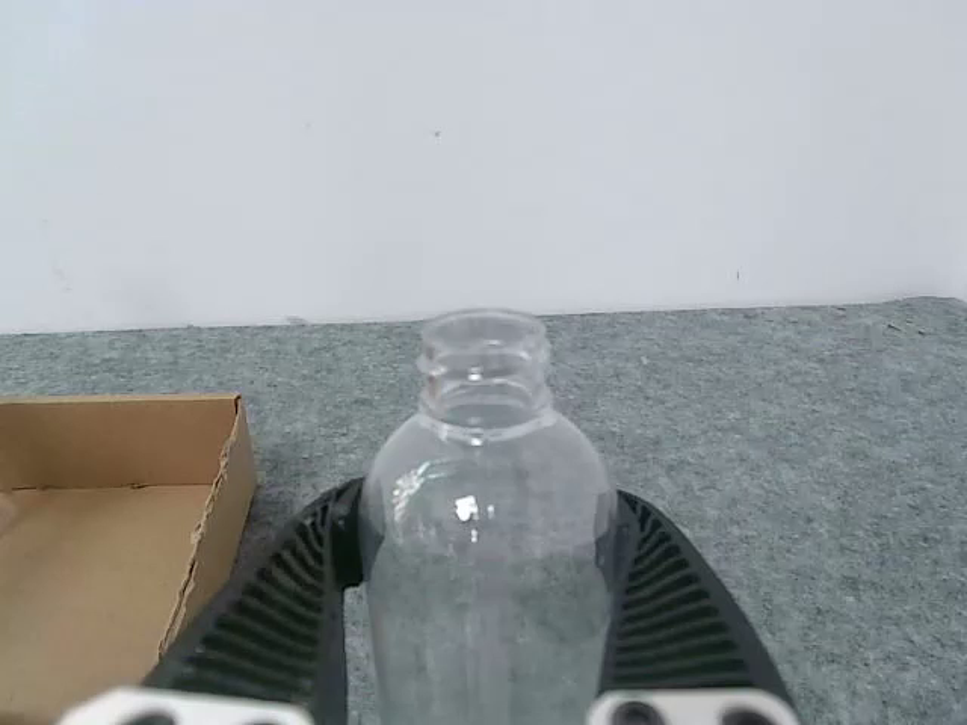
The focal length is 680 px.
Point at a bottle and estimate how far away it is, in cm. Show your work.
Position in the image: (488, 505)
Opposite edges: (361, 517), (614, 517)
Apparent size = 614 − 361 = 253 px
Physical size ≈ 4.3 cm
Distance = focal length × physical size ÷ apparent size = 680 × 4.3 ÷ 253 = 11.6 cm
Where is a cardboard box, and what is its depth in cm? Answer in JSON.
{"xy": [132, 487], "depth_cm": 34.9}
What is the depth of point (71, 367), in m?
0.44
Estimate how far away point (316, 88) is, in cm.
42.5
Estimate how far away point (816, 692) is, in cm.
27.2
